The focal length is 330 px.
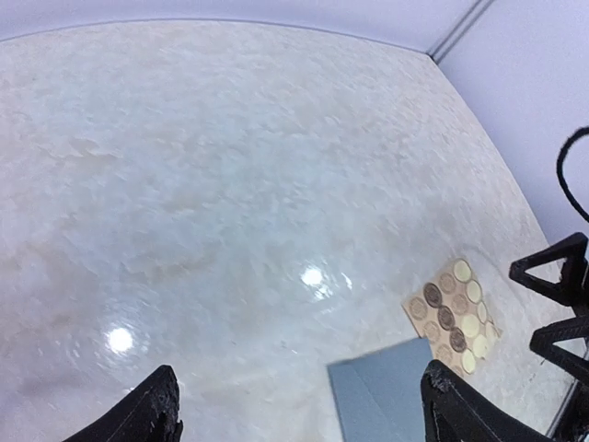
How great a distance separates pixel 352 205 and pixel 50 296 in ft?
0.901

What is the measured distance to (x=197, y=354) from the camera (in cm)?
20.2

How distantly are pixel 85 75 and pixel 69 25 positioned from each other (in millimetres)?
125

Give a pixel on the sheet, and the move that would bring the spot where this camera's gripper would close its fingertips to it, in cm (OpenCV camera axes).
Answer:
[451,314], offset (16.2, 4.6, 21.0)

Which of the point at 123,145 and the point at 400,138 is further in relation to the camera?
the point at 400,138

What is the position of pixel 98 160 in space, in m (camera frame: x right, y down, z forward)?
(-0.164, -0.051, 0.233)

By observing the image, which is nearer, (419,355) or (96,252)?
(96,252)

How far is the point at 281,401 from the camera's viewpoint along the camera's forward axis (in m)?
0.208

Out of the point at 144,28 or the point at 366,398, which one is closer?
the point at 366,398

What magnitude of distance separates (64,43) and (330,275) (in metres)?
0.385

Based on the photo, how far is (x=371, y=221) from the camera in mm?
318

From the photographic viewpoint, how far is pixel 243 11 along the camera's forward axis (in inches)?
16.10

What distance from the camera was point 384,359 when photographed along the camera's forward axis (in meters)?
0.255

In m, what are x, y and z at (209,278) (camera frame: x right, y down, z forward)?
(-0.063, 0.042, 0.231)

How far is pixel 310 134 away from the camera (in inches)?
13.39

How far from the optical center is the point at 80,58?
267 mm

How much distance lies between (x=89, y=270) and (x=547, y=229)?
73.8cm

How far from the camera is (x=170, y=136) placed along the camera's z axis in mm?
271
